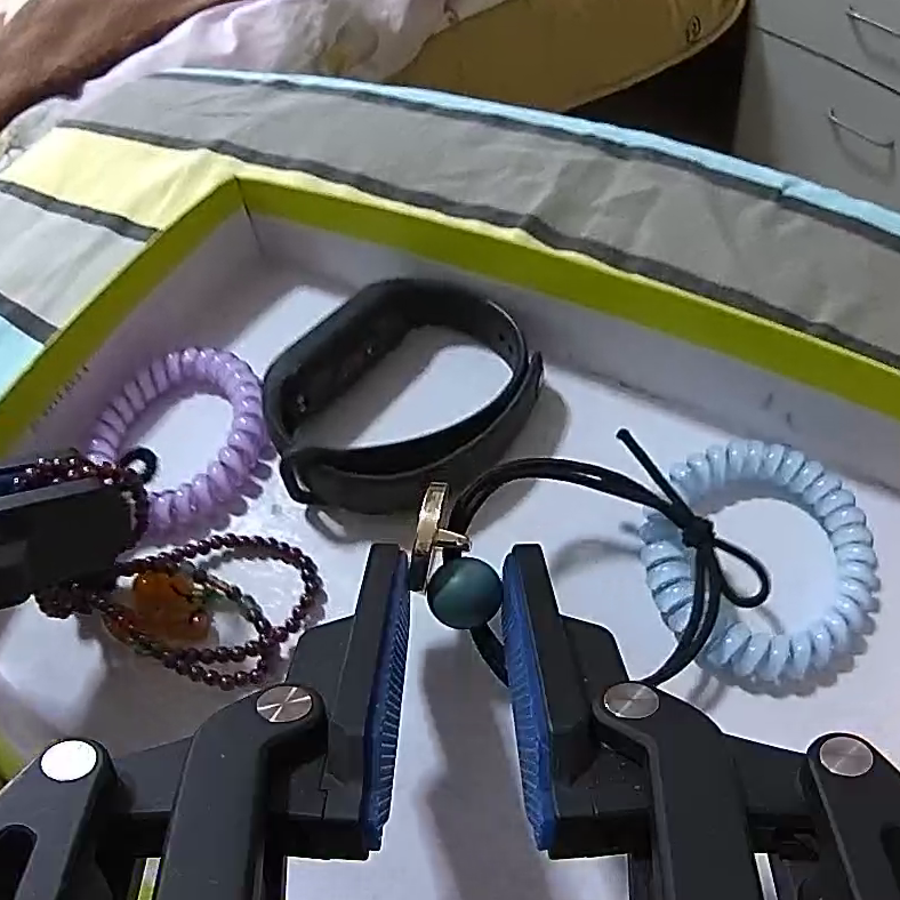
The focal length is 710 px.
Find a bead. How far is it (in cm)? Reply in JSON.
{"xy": [463, 592], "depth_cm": 11.5}
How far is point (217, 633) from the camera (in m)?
0.140
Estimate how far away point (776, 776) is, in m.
0.067
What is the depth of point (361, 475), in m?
0.143
